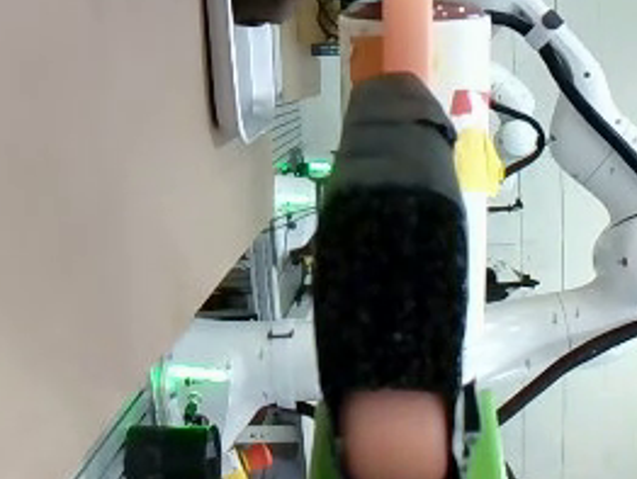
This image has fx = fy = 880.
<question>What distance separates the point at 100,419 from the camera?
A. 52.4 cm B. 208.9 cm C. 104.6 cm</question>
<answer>A</answer>
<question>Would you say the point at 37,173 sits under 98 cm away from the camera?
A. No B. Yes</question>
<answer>B</answer>
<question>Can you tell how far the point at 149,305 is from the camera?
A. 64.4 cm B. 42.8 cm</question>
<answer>A</answer>
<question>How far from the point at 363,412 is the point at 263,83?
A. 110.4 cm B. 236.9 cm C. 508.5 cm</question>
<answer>A</answer>
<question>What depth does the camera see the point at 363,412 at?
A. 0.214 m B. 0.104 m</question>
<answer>B</answer>
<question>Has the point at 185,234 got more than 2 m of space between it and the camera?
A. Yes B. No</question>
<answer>B</answer>
